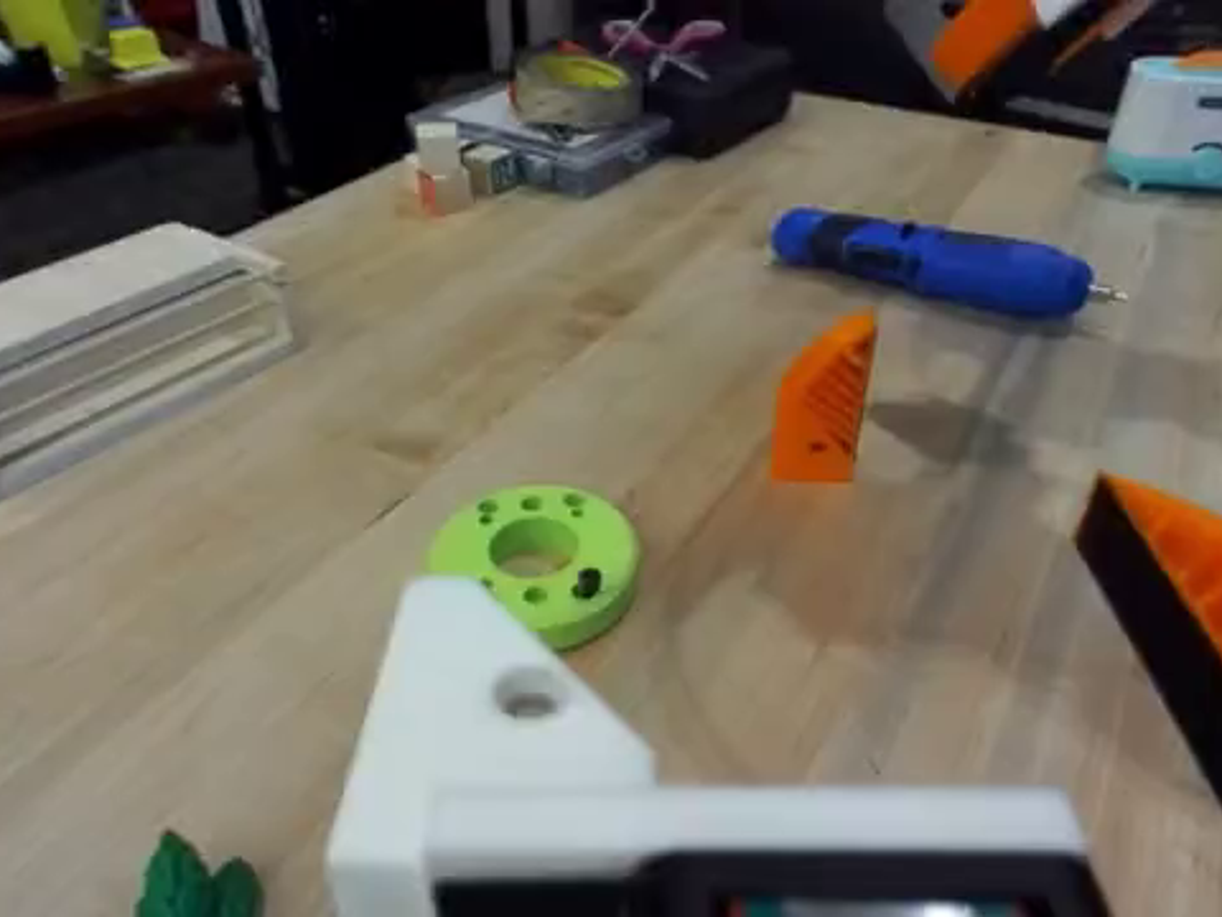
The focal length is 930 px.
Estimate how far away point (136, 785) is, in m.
0.322
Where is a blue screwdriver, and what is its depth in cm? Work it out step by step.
Pixel: (1019, 278)
Edges: (771, 237), (1125, 296)
Span in the image = √((1125 - 771)² + (296 - 237)²) = 359 px
Real span ≈ 23.5 cm
Distance from the camera = focal length × real span / span in the image = 930 × 23.5 / 359 = 60.9 cm
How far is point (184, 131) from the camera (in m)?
3.411
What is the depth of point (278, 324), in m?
0.544
